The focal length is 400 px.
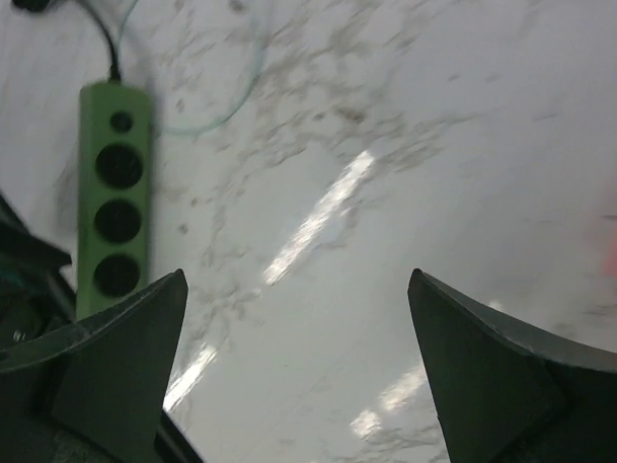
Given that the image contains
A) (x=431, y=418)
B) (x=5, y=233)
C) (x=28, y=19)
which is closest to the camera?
(x=431, y=418)

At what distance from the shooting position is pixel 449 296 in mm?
116

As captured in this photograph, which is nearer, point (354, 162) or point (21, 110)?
point (354, 162)

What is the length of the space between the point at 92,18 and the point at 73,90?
0.07 meters

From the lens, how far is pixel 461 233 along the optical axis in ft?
0.83

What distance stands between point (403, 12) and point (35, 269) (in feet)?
1.13

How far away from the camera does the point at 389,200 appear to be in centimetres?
27.0

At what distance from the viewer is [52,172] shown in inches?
15.54

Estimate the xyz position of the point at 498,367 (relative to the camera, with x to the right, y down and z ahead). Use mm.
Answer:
(40, 29, 84)

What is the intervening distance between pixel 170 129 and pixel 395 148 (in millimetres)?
192

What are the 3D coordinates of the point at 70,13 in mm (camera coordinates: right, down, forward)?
(-231, -211, 374)

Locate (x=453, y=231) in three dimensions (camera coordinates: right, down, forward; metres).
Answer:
(0.093, 0.000, 0.256)

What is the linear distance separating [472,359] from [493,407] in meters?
0.01

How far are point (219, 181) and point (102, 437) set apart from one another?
0.820 feet

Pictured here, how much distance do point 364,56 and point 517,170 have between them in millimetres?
125

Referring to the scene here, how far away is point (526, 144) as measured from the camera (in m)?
0.24

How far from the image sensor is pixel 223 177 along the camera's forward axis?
319 millimetres

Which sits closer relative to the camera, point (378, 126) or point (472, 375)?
point (472, 375)

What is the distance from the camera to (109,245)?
1.039 feet

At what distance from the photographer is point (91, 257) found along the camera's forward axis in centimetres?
30.8

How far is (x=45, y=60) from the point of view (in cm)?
39.0

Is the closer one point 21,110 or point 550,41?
point 550,41

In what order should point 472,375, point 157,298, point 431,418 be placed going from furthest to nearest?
point 431,418
point 157,298
point 472,375
